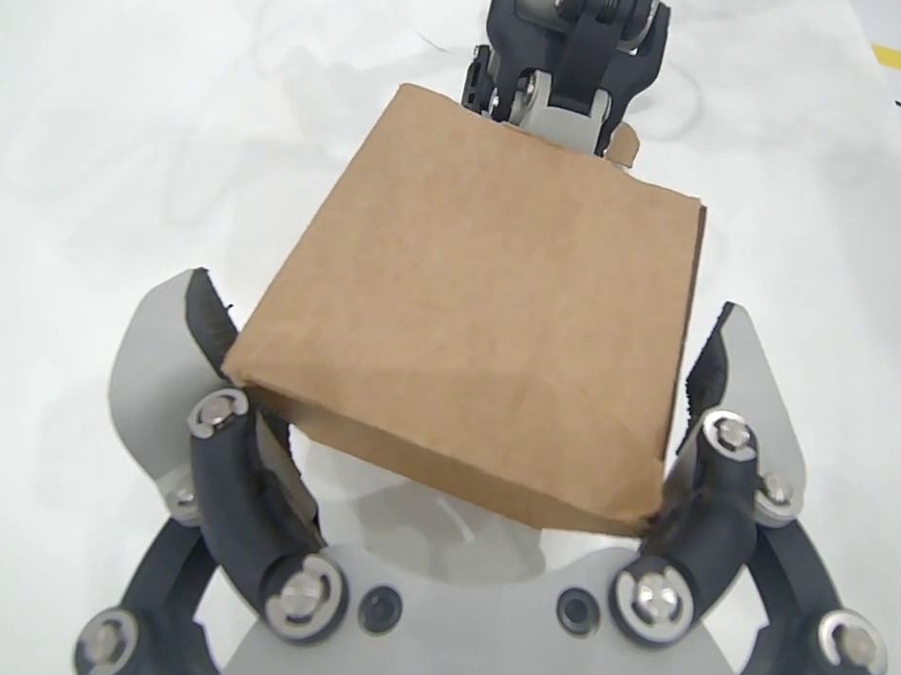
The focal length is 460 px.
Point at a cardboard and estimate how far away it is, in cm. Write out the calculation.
Location: (475, 322)
Opposite edges: (301, 237), (675, 386)
Apparent size = sqrt((675 - 301)^2 + (386 - 237)^2) = 403 px
True size: about 7.9 cm
Depth = focal length * true size / apparent size = 460 * 7.9 / 403 = 9.0 cm
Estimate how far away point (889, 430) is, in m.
0.183
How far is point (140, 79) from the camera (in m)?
0.200
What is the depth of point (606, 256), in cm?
10.1
